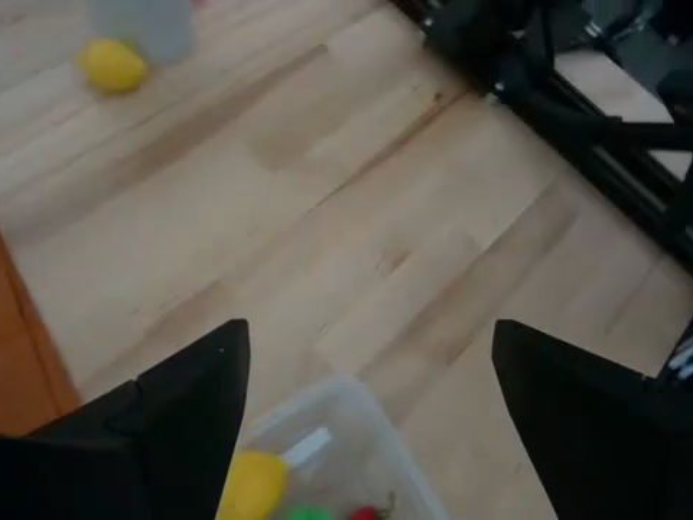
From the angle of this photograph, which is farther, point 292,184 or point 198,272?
point 292,184

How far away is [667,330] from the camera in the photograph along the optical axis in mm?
473

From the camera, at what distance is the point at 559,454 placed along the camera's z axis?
3.26 inches

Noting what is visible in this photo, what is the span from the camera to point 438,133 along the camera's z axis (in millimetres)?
498

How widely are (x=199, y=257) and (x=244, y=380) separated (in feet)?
0.995

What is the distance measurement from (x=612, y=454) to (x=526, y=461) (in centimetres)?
36.3

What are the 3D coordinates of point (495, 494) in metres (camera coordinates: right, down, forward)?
(0.119, 0.187, 0.372)

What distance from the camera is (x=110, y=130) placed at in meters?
0.410

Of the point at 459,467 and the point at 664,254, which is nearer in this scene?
the point at 459,467

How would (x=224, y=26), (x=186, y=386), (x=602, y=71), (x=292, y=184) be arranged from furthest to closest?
(x=602, y=71)
(x=224, y=26)
(x=292, y=184)
(x=186, y=386)

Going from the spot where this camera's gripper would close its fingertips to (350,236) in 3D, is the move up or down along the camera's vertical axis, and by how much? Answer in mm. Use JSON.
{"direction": "up", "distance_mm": 42}

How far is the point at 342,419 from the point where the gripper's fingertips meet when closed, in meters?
0.277

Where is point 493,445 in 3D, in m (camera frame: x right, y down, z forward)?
(0.120, 0.153, 0.386)

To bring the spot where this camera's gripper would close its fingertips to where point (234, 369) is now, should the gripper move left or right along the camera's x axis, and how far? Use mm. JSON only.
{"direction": "left", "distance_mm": 29}

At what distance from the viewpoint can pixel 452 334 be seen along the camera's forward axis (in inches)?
16.34

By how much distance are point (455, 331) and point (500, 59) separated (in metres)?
0.311

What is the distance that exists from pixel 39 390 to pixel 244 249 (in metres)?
0.182

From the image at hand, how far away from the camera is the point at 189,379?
0.240 feet

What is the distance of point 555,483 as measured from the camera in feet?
0.279

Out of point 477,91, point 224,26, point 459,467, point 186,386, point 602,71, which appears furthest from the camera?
point 602,71

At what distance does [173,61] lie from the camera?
1.487 ft

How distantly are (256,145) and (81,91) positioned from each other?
165 millimetres

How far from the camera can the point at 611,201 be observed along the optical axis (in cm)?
51.8

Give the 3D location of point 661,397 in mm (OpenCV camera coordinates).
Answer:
(46, 20, 69)

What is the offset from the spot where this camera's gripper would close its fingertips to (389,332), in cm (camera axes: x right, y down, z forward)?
(3.0, 4.2, 29.2)

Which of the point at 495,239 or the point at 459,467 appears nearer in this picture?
the point at 459,467

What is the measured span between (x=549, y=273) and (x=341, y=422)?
0.253 metres
